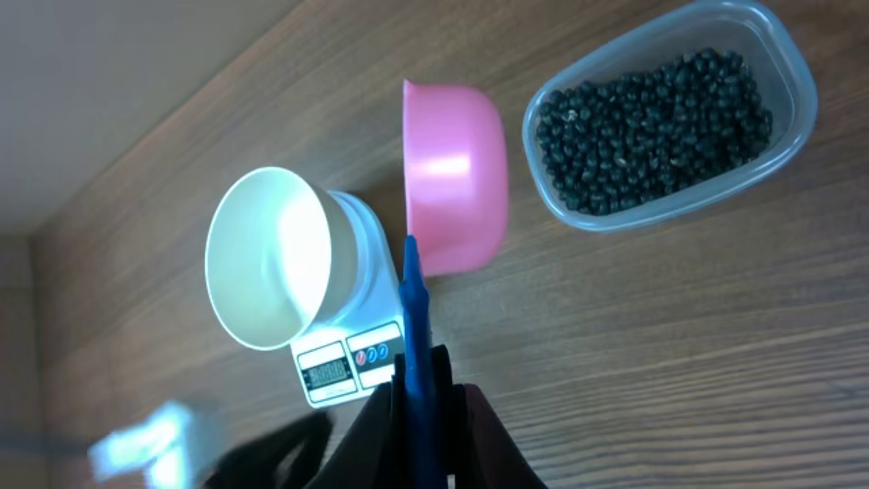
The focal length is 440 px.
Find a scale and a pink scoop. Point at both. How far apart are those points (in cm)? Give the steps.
Scale: at (345, 348), depth ≈ 45.2 cm
Pink scoop: at (454, 129), depth ≈ 13.9 cm
Difference across the image ≈ 17.1 cm
Depth difference = 45.2 - 13.9 = 31.3 cm
Distance = √(difference across the image² + depth difference²) = √(17.1² + 31.3²) = 35.7 cm
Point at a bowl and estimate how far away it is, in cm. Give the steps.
Position in the image: (737, 26)
Opposite edges: (625, 34), (710, 203)
Span in pixels = √((710 - 625)² + (203 - 34)²) = 189 px
True span ≈ 12.2 cm
Depth = focal length · true span / span in pixels = 440 · 12.2 / 189 = 28.4 cm
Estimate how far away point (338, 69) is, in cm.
50.7
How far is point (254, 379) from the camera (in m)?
0.546
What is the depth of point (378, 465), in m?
0.062
